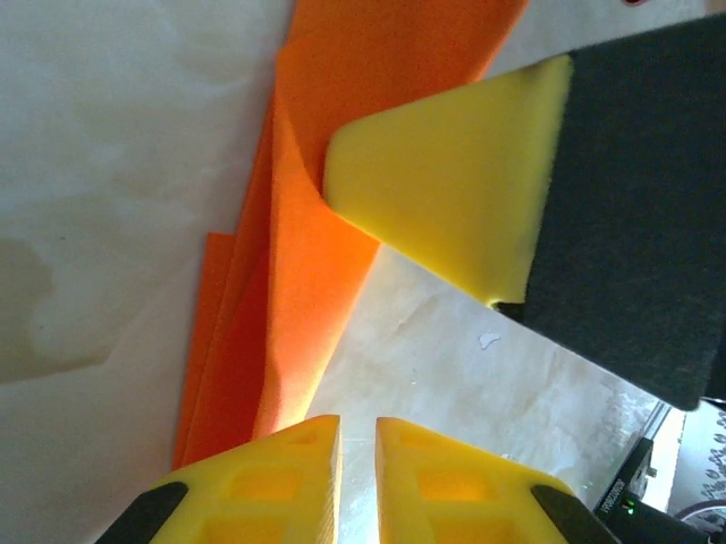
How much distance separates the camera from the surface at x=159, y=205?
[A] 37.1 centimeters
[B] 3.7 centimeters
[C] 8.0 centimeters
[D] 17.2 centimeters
C
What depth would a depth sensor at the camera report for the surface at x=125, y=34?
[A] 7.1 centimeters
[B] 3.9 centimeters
A
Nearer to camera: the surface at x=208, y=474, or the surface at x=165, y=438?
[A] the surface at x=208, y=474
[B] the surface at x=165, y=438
A
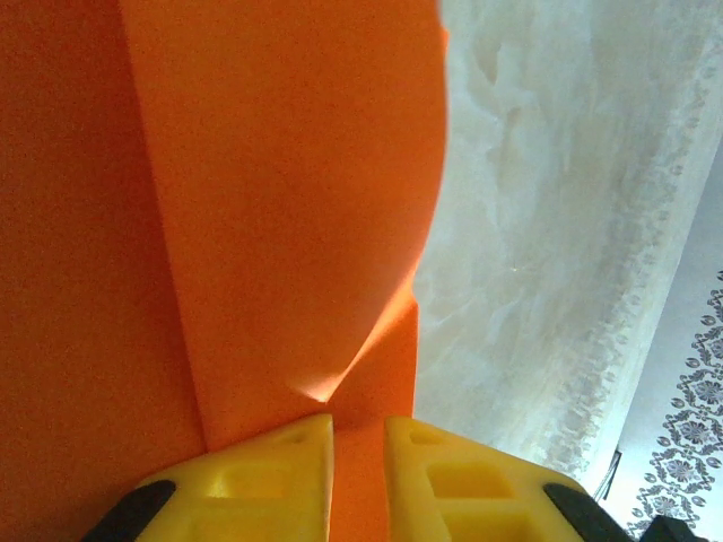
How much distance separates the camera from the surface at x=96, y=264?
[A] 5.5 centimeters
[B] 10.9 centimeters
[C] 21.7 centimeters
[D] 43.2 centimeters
A
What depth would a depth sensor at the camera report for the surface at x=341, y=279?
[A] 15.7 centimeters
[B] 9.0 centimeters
B
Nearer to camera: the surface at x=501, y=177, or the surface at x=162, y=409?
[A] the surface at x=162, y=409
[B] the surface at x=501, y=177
A
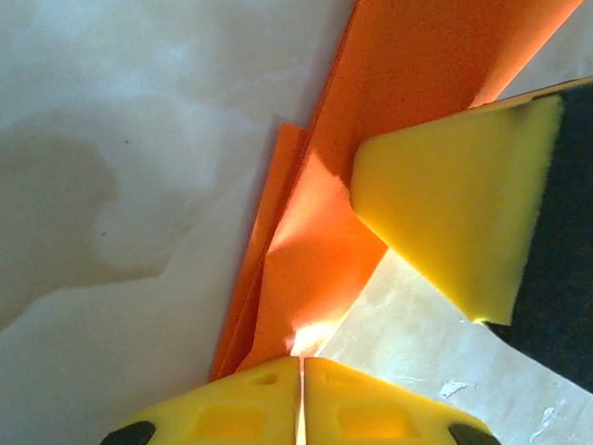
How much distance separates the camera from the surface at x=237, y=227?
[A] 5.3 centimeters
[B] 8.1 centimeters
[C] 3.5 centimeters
B
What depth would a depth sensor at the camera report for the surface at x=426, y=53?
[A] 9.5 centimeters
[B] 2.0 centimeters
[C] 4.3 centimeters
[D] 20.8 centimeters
A
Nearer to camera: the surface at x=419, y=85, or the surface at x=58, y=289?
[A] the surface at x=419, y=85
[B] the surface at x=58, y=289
B
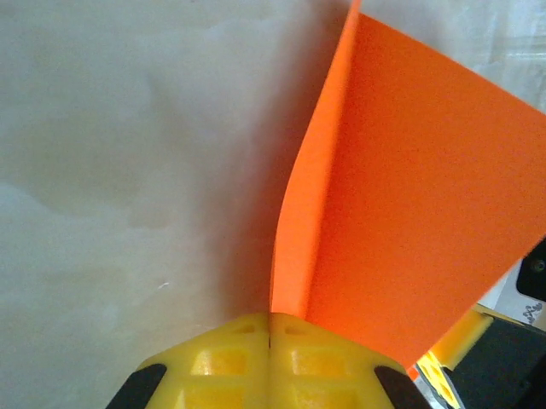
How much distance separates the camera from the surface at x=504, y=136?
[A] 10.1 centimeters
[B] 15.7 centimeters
A
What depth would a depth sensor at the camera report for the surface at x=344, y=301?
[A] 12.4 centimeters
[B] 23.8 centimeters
A
